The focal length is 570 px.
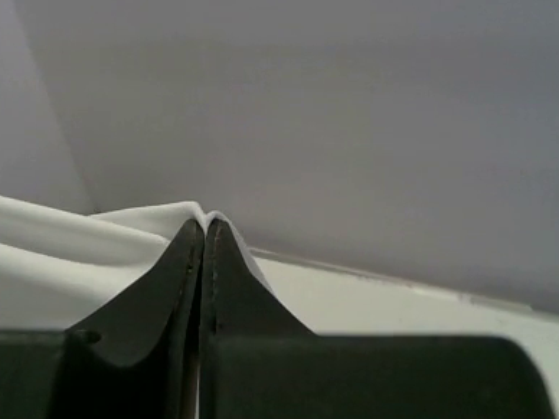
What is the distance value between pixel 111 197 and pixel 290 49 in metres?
0.574

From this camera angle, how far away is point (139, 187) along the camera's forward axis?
3.578 feet

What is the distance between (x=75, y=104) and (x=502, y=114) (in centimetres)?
73.9

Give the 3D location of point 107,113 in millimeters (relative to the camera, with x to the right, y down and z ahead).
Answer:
(-316, -176, 1003)

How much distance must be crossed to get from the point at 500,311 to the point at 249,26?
1.725 ft

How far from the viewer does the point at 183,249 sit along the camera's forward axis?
0.117 meters

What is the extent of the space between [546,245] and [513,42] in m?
0.281

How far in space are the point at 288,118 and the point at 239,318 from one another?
0.762 meters

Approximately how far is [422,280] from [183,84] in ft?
1.580

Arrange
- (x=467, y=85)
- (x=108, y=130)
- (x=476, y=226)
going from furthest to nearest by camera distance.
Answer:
(x=108, y=130) → (x=476, y=226) → (x=467, y=85)

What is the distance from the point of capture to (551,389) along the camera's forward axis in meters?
0.709

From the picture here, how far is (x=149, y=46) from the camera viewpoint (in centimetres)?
86.3

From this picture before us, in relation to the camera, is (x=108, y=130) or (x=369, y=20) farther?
(x=108, y=130)

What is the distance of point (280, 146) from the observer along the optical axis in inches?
34.13

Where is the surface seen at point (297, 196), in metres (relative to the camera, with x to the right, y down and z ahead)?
(0.027, -0.022, 0.913)

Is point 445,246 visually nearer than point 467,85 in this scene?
No

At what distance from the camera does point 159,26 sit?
830 mm

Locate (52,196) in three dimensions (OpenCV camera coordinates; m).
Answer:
(-0.452, -0.025, 1.090)

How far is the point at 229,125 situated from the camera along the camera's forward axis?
888mm

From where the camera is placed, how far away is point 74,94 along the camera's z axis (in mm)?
1014

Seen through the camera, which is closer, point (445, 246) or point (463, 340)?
point (463, 340)

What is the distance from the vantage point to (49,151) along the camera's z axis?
1.068 meters

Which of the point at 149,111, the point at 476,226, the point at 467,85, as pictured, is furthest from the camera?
the point at 149,111
